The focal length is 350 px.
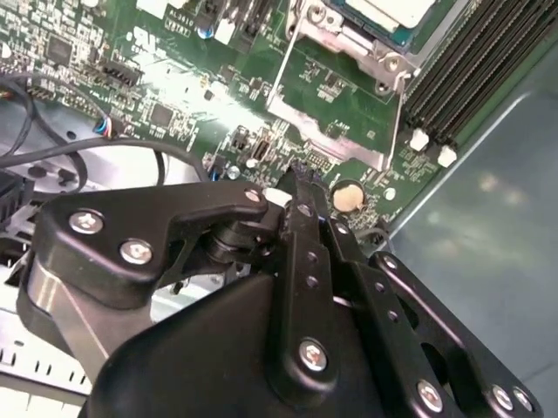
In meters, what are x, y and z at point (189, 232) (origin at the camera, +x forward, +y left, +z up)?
(0.093, 0.023, -0.007)

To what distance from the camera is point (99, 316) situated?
0.212ft

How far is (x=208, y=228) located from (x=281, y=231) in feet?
0.075

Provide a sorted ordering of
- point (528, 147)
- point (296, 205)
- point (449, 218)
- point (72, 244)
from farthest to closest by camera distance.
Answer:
point (449, 218) > point (528, 147) > point (296, 205) > point (72, 244)

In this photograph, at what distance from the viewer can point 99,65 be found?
0.596 ft

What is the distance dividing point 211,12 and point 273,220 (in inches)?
4.09

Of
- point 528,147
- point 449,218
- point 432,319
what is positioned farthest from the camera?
point 449,218

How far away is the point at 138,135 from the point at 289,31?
10.4cm

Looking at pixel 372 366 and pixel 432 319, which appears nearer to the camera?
pixel 372 366

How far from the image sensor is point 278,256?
0.313 feet

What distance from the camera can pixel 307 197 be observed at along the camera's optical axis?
139 mm

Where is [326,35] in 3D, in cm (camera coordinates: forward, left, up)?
(16.7, -2.4, 8.4)

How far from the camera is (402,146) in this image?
206 mm

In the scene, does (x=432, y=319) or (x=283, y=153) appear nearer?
(x=432, y=319)

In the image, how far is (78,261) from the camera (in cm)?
6.4

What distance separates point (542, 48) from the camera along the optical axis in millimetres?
175

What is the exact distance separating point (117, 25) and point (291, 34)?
0.286ft

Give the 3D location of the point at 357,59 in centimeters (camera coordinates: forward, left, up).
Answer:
(17.5, -4.1, 7.5)

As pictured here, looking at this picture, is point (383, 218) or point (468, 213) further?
point (383, 218)

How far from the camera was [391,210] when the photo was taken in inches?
9.09

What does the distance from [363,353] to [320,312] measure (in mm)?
15

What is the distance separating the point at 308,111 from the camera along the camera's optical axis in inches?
7.66

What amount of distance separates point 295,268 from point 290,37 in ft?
0.437
